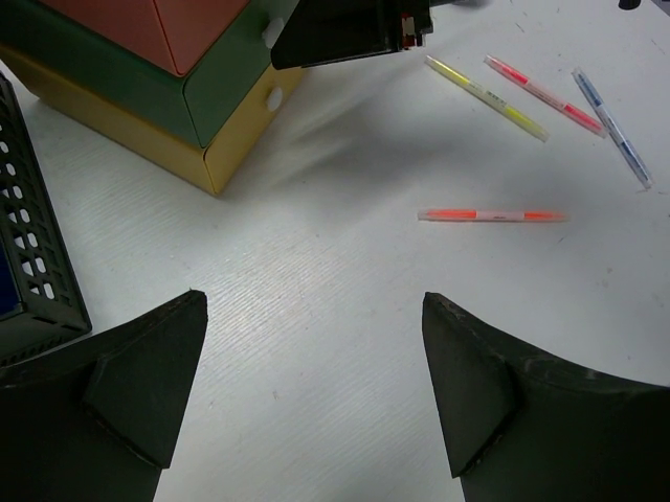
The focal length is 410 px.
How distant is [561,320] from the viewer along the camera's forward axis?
0.368 metres

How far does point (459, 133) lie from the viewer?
0.419m

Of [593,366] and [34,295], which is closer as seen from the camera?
[34,295]

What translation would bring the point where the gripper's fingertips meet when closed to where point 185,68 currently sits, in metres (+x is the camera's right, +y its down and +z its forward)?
(-0.072, -0.119, 0.073)

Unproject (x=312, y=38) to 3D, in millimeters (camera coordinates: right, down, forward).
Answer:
(-9, -134, 253)

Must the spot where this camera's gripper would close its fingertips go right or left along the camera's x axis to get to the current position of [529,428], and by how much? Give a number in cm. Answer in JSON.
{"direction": "right", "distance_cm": 4.0}

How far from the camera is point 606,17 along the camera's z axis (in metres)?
0.497

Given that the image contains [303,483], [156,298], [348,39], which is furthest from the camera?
[156,298]

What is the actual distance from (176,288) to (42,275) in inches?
3.69

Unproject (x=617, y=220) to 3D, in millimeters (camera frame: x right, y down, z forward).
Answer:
(291, -35, 407)

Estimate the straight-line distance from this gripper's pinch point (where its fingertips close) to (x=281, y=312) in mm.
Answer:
199

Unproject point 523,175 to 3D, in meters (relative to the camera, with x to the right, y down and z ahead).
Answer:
(0.198, -0.080, 0.411)

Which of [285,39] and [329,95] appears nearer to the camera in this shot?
[285,39]

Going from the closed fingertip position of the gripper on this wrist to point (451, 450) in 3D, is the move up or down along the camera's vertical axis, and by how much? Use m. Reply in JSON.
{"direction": "down", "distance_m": 0.037}

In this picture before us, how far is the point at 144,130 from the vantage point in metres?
0.310

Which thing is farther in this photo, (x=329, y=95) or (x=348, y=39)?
(x=329, y=95)

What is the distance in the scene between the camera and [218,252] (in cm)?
35.3

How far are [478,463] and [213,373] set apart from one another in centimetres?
26.5

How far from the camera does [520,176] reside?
411 millimetres

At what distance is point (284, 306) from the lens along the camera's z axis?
0.344m

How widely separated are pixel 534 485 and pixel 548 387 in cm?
2.2

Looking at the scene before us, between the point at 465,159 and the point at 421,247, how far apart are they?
109 mm

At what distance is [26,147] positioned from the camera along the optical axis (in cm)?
35.1

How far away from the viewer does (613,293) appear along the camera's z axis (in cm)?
38.2

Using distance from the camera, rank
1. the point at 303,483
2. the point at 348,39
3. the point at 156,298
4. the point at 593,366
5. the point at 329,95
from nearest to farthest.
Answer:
the point at 348,39 → the point at 303,483 → the point at 156,298 → the point at 593,366 → the point at 329,95

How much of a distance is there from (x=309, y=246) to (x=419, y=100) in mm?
199

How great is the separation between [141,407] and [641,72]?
2.002 feet
